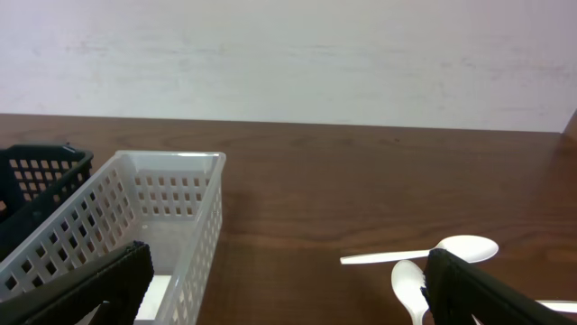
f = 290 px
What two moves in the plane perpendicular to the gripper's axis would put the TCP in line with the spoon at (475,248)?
To center the spoon at (475,248) on the tool axis, the gripper moves 20.1 centimeters to the right and 14.2 centimeters down.
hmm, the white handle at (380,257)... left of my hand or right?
I'm going with right.
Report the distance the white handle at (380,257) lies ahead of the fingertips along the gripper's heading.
Approximately 17.1 centimeters.
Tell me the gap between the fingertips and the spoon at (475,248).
About 30.1 centimeters straight-line.
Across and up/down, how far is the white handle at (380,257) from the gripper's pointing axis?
Move the gripper 10.0 centimeters to the right and 15.3 centimeters down.
